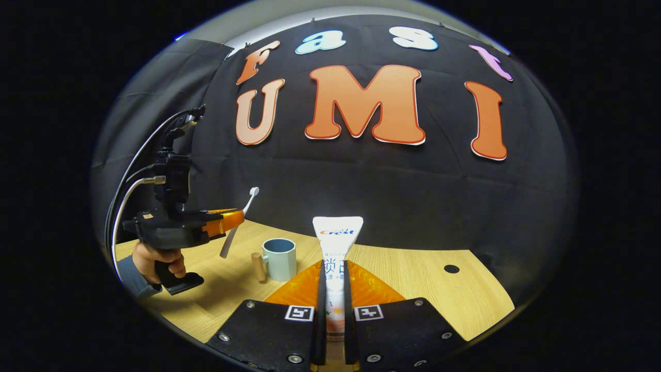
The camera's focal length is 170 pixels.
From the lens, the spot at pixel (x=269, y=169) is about 58.0 cm away.
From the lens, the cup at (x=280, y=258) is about 28.7 cm away.
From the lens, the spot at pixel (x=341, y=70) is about 39.7 cm away.
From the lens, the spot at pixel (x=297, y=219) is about 58.7 cm away.
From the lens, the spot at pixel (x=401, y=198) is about 44.4 cm away.
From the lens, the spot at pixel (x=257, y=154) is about 58.6 cm away.
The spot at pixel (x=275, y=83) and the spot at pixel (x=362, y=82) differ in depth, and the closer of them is the spot at pixel (x=362, y=82).
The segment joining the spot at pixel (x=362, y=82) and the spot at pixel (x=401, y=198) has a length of 41.1 cm.
